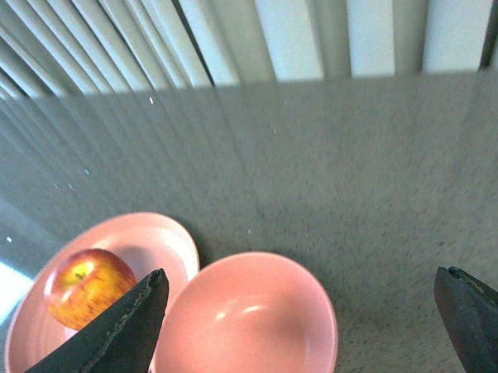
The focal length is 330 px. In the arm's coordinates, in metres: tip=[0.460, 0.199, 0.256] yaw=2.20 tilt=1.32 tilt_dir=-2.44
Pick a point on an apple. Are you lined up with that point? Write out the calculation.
Apple: at (87, 285)
Where the gripper would land if it went straight down: below the picture
Offset right in the picture ≈ -0.212 m
Offset up in the picture ≈ 0.103 m
Picture right, in the arm's axes = (cos(yaw), sin(yaw)) = (cos(2.20), sin(2.20)) = (-0.589, 0.808)
Picture up, in the arm's axes = (-sin(yaw), cos(yaw)) = (-0.808, -0.589)
Move = offset right × picture right + offset up × picture up = -0.212 × (-0.589, 0.808) + 0.103 × (-0.808, -0.589) = (0.042, -0.232) m
Goal = tip + move = (0.460, 0.199) + (0.042, -0.232) = (0.502, -0.033) m
Distance to move = √(0.042² + (-0.232)²) = 0.236 m
Lined up (within 0.02 m)? 0.236 ≥ 0.02, so no
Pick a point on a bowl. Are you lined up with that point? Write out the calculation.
Bowl: at (245, 331)
Where the gripper would land if it went straight down: below the picture
Offset right in the picture ≈ -0.078 m
Offset up in the picture ≈ 0.070 m
Picture right, in the arm's axes = (cos(yaw), sin(yaw)) = (cos(2.20), sin(2.20)) = (-0.589, 0.808)
Picture up, in the arm's axes = (-sin(yaw), cos(yaw)) = (-0.808, -0.589)
Move = offset right × picture right + offset up × picture up = -0.078 × (-0.589, 0.808) + 0.070 × (-0.808, -0.589) = (-0.011, -0.104) m
Goal = tip + move = (0.460, 0.199) + (-0.011, -0.104) = (0.449, 0.095) m
Distance to move = √((-0.011)² + (-0.104)²) = 0.105 m
Lined up (within 0.02 m)? 0.105 ≥ 0.02, so no
